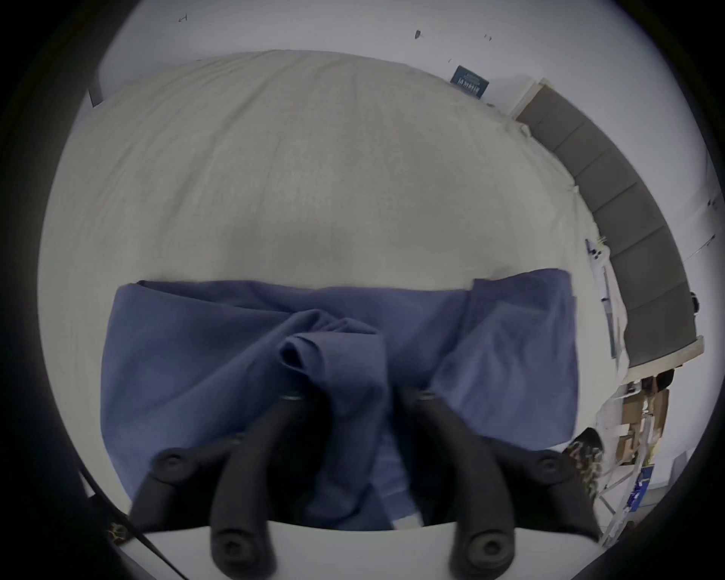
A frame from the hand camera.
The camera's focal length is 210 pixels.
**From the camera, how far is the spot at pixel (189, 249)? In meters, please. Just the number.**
0.118

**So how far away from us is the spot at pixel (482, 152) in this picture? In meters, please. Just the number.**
0.288

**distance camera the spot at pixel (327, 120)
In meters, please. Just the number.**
0.202

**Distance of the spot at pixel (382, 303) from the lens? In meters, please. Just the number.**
0.150

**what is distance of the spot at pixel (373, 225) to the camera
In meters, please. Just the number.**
0.166

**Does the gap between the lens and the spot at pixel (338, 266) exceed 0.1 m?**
Yes.

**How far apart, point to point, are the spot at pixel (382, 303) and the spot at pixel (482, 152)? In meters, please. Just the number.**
0.348

